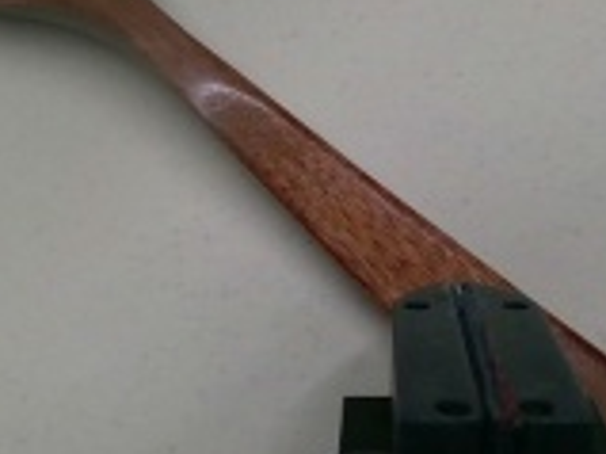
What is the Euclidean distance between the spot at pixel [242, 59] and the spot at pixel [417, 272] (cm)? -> 6.3cm
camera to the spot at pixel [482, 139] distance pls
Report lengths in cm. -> 15.7cm
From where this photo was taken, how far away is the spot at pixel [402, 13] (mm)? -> 171mm
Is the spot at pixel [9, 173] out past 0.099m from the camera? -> yes
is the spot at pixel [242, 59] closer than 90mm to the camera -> no
